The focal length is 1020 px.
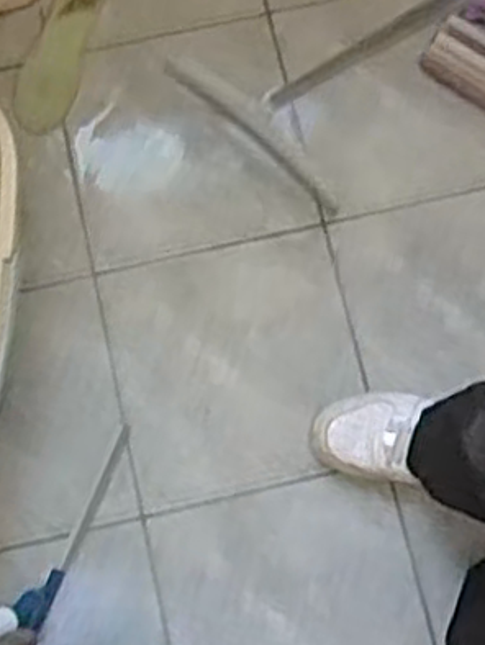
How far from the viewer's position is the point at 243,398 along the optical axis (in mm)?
1238

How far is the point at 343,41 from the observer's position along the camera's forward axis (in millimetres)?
1316

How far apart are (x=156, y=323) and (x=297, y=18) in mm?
443

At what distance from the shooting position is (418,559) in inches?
48.48

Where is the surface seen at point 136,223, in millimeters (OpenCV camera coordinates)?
(-133, -125, 1281)

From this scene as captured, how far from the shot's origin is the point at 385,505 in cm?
123.3

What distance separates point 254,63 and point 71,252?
333 mm

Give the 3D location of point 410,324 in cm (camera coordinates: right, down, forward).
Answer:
(20.5, 0.1, 127.4)

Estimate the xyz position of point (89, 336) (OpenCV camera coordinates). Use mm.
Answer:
(-186, 15, 1244)

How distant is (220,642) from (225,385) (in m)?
0.289

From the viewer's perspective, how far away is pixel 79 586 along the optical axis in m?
1.228

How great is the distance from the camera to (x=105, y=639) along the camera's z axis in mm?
1217

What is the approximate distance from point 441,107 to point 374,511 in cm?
50.9

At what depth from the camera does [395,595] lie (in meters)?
1.228

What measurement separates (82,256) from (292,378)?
298 millimetres

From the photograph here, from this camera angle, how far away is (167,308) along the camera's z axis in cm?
126.3

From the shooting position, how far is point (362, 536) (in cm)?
123.5

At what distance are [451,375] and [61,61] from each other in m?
0.627
